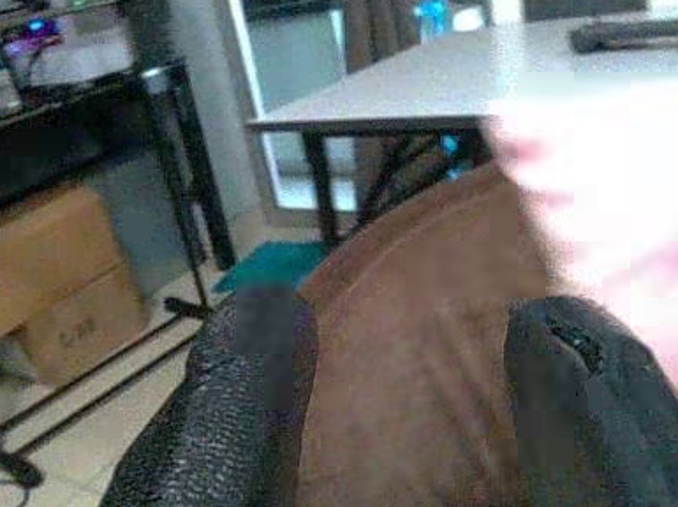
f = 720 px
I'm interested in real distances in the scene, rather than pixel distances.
What's the length of the vector from point column 511, row 0 to point column 229, row 442? Reply in plain English. Answer: I get 148.0 centimeters.
please estimate depth for point column 578, row 30
Reply in plain English. Answer: Depth: 102.0 centimeters.
Tell me which of point column 229, row 442 and point column 449, row 185 sits nearer to the lens. Reply in plain English. Answer: Point column 229, row 442 is nearer the lens.
